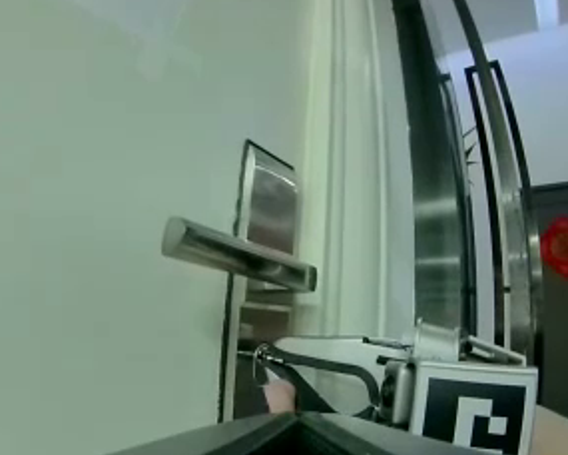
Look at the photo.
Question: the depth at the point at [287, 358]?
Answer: 21.9 cm.

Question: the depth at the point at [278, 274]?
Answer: 20.5 cm.

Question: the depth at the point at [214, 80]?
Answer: 27.2 cm.

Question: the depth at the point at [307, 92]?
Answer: 38.1 cm.

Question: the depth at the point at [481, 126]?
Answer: 162.4 cm.

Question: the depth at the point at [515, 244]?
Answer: 47.8 cm.

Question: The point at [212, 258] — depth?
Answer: 16.5 cm.

